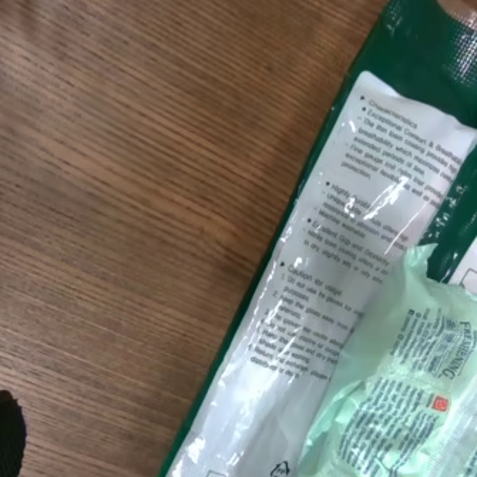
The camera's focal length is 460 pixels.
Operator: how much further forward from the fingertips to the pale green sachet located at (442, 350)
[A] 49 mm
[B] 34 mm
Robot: A
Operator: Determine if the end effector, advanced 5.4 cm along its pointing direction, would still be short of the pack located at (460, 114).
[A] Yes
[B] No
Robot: A
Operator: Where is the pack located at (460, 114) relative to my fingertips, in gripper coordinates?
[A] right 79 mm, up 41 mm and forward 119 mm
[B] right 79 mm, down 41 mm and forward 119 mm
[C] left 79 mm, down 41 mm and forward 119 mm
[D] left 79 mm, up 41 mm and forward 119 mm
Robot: A
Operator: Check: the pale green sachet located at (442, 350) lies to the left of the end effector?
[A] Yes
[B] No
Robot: B
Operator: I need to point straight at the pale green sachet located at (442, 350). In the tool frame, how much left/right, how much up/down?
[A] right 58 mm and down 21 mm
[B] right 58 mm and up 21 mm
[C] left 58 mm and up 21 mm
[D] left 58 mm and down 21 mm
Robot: A
